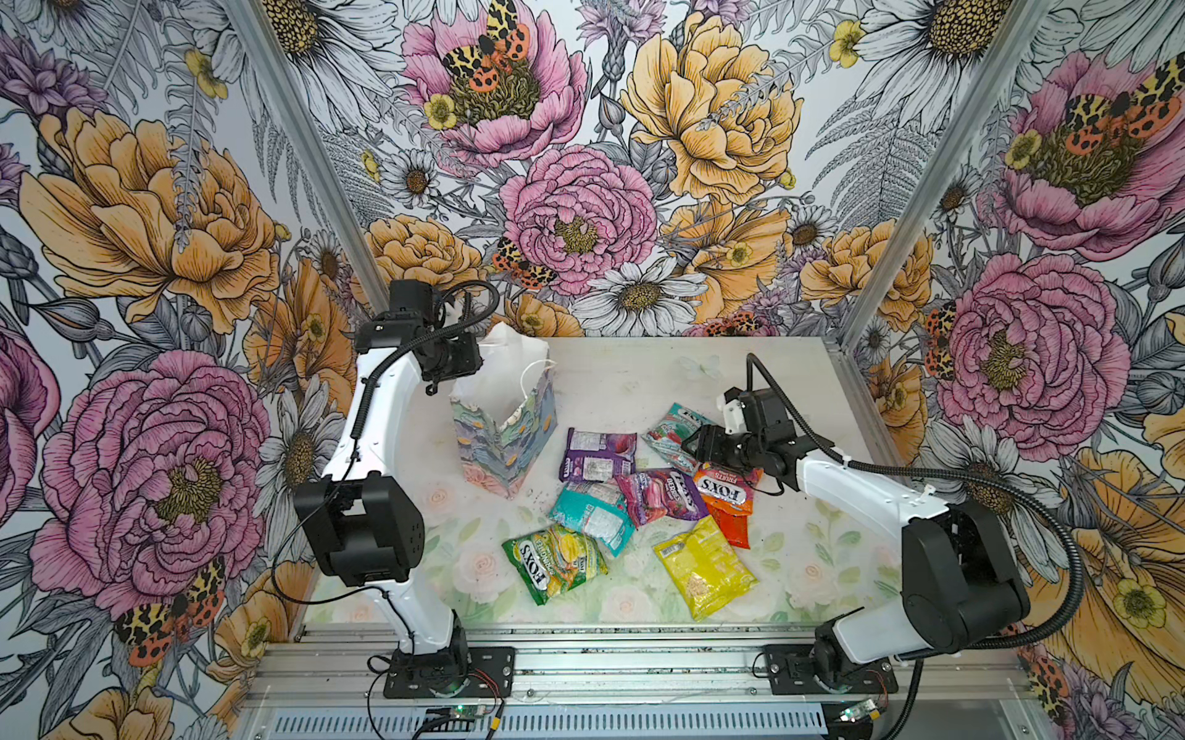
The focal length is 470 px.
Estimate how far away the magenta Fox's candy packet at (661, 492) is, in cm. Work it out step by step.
Real size ≈ 10.0 cm
Edges: (658, 468), (664, 517)
Size in the image = sqrt((664 - 658)^2 + (517 - 468)^2) = 49 px
Depth = focal length * real size / size in the image = 470 * 10.0 / 49 = 95.9 cm
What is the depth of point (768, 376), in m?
0.665
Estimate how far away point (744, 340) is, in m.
1.277
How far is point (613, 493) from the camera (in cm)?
94.1
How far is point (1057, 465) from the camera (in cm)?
70.5
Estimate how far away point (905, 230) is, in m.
1.002
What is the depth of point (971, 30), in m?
0.763
